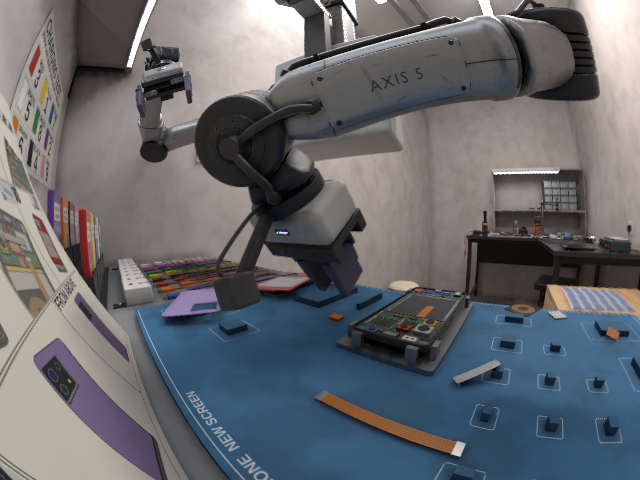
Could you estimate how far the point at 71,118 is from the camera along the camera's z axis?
48.4 centimetres

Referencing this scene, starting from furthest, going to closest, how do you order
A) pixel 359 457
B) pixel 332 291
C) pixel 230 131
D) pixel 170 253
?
pixel 170 253, pixel 332 291, pixel 230 131, pixel 359 457

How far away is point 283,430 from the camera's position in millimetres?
113

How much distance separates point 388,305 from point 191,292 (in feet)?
1.039

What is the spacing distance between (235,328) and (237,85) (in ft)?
3.709

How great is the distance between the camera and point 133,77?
0.628m

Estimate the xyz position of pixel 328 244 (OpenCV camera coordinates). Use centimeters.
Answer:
(0.7, 0.4, 20.2)

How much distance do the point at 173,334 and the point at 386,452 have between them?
0.234 meters

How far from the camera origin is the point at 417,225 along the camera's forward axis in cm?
252.1

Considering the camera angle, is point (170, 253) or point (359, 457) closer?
point (359, 457)

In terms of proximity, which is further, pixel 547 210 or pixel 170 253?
pixel 547 210

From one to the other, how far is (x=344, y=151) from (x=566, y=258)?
1.233 metres

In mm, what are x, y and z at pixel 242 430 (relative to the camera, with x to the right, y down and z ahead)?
(-44, 108, 110)

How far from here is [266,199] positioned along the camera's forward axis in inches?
7.50

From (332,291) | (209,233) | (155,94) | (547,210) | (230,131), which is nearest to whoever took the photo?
(230,131)

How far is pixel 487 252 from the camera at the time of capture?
2.393 metres

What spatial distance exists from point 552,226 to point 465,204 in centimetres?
109.0

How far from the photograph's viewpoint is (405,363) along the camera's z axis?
0.559 feet

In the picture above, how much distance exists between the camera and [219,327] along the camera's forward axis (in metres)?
0.250

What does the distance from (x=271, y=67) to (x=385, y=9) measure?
116.6 centimetres

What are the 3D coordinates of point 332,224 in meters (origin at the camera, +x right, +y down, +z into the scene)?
(0.010, -0.012, 0.197)

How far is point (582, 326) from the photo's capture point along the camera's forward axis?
0.156 metres

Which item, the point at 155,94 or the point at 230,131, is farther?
the point at 155,94
